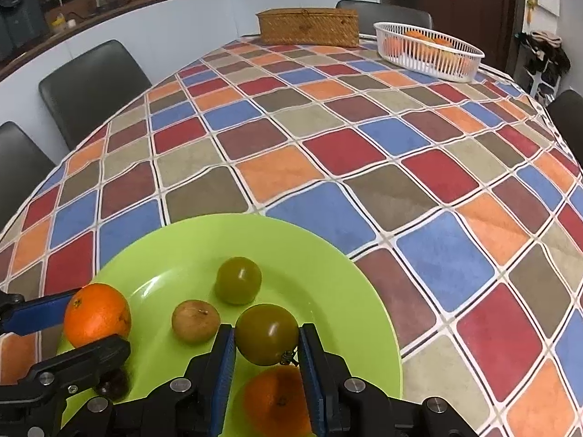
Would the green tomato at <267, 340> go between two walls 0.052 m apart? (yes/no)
yes
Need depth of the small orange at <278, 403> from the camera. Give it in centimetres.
11.2 cm
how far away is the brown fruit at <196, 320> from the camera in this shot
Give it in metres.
0.152 m
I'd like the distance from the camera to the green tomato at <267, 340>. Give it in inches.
4.5 in
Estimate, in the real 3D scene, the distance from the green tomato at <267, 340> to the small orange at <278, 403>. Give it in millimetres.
30 mm
